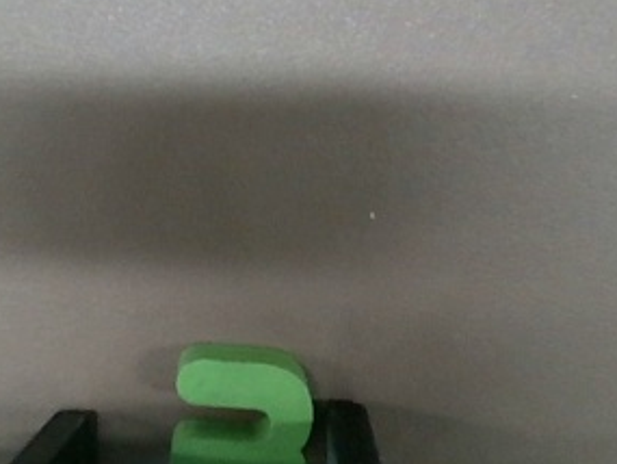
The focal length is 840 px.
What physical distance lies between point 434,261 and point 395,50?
0.04 metres

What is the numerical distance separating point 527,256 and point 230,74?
6.2 centimetres

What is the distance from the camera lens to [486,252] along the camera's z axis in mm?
153

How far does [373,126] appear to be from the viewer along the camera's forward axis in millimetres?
145

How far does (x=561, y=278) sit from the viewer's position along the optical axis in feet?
0.51

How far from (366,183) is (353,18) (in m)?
0.03

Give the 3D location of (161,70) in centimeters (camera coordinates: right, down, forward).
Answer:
(-2.5, -2.7, 13.8)

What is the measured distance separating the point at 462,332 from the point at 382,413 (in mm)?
21

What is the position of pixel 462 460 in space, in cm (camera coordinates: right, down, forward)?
(2.8, 4.2, 16.4)

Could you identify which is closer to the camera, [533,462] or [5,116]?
[5,116]

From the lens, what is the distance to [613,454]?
0.17m

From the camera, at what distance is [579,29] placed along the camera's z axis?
14.4 centimetres

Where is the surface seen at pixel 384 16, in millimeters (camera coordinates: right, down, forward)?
(13, -36, 140)

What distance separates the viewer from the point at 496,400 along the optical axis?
0.529ft

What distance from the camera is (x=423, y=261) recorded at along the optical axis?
0.15m

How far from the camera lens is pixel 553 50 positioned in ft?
0.47

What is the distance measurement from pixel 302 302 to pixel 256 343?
0.01 m

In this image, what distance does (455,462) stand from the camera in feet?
0.54

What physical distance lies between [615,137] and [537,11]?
2.7 centimetres
